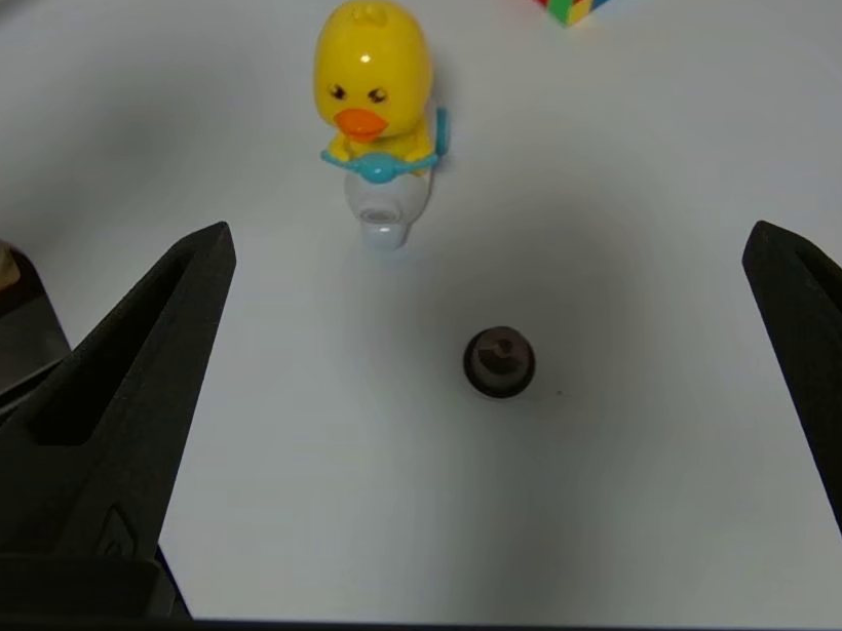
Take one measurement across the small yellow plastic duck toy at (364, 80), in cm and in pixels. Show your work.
Real span ≈ 4.9 cm
Endpoints: (314, 82), (431, 79)
Span in the image = sqrt((431 - 314)^2 + (82 - 79)^2) = 117 px
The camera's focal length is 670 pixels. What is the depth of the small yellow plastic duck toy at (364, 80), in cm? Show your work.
Distance from the camera = focal length * real span / span in the image = 670 * 4.9 / 117 = 28.1 cm
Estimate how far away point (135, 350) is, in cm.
8.9
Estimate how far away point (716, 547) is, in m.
0.296
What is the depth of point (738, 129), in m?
0.377
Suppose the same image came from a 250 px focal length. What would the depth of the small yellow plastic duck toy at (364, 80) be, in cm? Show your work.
Distance from the camera = focal length * real span / span in the image = 250 * 4.9 / 117 = 10.5 cm
